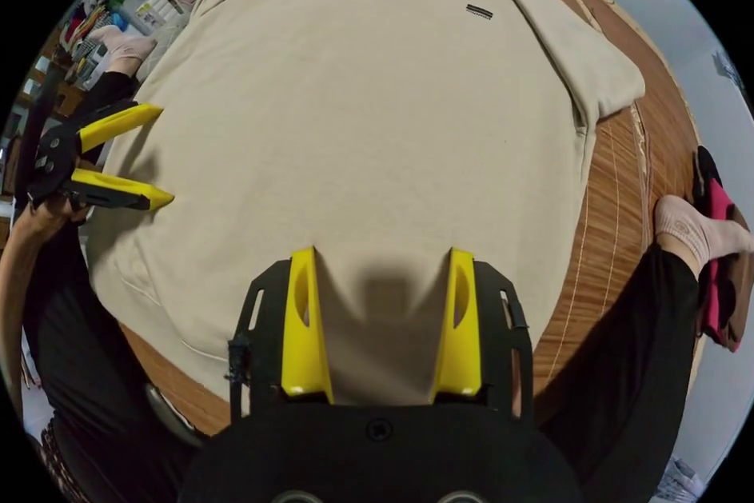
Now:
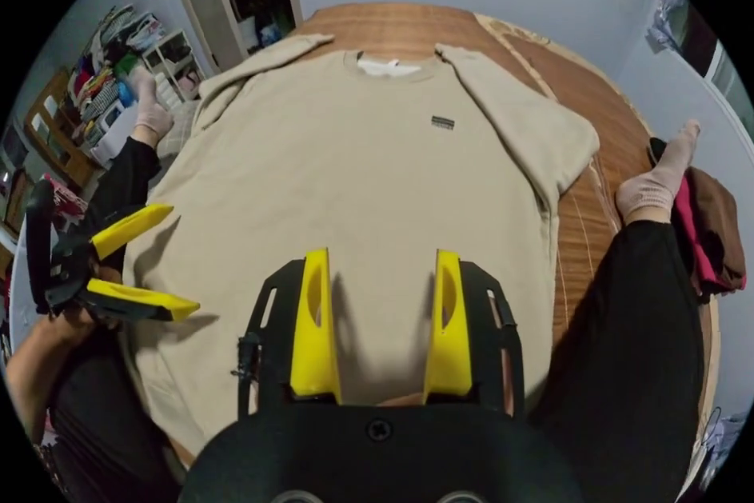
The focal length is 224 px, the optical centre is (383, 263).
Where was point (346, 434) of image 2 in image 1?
on the gripper
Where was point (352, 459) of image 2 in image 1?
on the gripper
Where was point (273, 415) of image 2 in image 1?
on the gripper
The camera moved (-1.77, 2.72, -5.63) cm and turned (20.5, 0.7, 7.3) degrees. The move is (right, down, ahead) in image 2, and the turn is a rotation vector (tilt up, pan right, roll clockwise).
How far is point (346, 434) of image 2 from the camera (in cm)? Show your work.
Match in image 1: it moves with the camera, so can't triangulate
Depth by eye ≈ 4.4 cm
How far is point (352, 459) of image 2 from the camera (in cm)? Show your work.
Match in image 1: it moves with the camera, so can't triangulate
Depth by eye ≈ 3.9 cm
